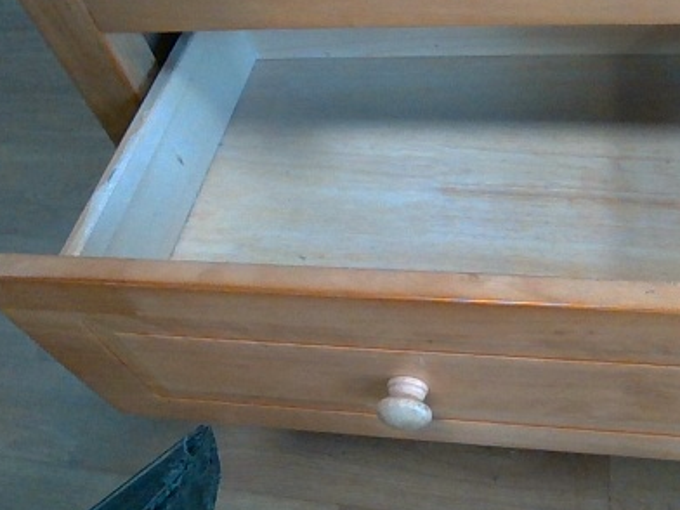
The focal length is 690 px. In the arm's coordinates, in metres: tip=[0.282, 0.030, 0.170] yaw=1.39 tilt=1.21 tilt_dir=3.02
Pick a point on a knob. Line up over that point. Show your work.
Knob: pixel (403, 410)
Spot straight below the gripper: below the picture
Gap right in the picture ~ -0.043 m
Gap up in the picture ~ 0.103 m
Picture right, in the arm's axes = (cos(yaw), sin(yaw)) = (cos(1.39), sin(1.39)) = (0.180, 0.984)
Picture up, in the arm's axes = (-sin(yaw), cos(yaw)) = (-0.984, 0.180)
Move = gap right * picture right + gap up * picture up = -0.043 * (0.180, 0.984) + 0.103 * (-0.984, 0.180) = (-0.109, -0.024) m
Target = tip + move = (0.282, 0.030) + (-0.109, -0.024) = (0.173, 0.006) m
Distance to move = sqrt((-0.109)**2 + (-0.024)**2) = 0.112 m
Lined up before the move (within 0.02 m)? 0.112 >= 0.02, so no
